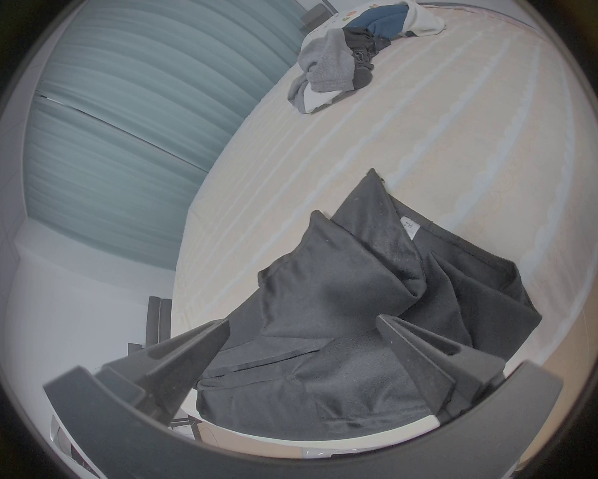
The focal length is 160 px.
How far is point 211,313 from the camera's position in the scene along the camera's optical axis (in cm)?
35.5

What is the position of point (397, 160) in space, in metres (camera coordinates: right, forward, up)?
(0.115, 0.158, 0.091)

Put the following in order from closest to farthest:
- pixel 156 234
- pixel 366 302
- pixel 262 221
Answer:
pixel 366 302
pixel 262 221
pixel 156 234

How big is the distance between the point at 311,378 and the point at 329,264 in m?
0.118

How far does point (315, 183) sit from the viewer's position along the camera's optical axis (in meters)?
0.237

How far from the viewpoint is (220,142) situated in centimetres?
118.7

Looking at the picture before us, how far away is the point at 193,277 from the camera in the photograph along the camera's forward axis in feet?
1.745

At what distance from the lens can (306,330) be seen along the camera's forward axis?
0.161 meters

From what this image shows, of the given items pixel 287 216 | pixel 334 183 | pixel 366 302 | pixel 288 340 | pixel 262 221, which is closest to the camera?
pixel 366 302

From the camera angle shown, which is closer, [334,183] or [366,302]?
[366,302]

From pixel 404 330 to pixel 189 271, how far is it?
75.2 centimetres

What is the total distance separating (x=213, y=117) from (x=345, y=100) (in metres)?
1.310

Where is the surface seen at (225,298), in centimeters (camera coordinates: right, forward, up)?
(-16.1, 32.4, -12.8)

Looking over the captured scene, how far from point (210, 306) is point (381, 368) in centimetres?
41.2

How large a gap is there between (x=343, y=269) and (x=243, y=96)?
1524 millimetres

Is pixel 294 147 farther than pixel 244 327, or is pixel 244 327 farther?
pixel 294 147

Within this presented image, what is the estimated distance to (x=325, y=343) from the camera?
0.474ft

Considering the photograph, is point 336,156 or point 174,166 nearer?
point 336,156

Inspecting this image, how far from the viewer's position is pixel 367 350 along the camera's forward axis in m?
0.106

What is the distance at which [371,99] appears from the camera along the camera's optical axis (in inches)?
8.23

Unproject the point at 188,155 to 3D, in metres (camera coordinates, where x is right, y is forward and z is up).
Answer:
(-0.967, 1.149, 0.743)

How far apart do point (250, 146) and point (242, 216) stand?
1.096 feet

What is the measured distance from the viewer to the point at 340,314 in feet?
0.455
